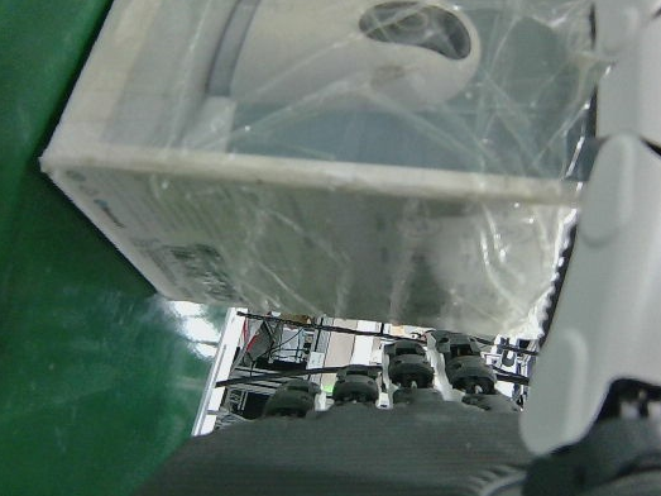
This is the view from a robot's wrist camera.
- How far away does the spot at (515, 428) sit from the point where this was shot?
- 0.093 m
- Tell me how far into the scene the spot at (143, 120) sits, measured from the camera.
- 0.121 m
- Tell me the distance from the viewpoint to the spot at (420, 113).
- 0.120 m
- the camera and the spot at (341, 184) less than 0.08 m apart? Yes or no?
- no
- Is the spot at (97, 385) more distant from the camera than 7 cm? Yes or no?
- yes
